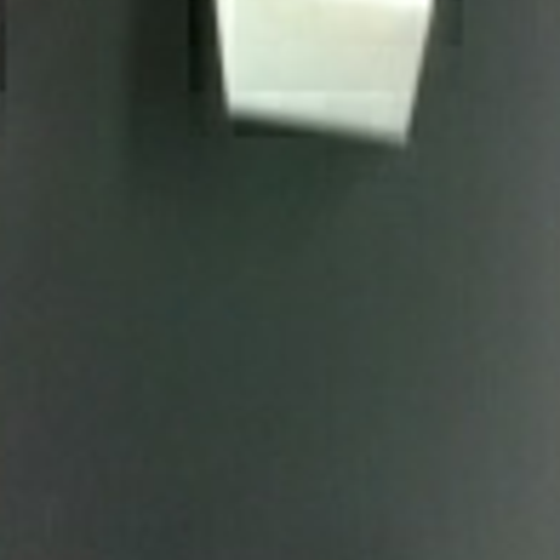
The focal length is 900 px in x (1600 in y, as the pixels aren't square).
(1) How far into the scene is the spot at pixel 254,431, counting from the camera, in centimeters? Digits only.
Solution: 14.4
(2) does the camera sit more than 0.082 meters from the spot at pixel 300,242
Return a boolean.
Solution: True
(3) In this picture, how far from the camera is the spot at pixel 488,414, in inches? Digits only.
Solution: 5.7
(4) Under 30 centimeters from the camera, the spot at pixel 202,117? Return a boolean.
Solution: True
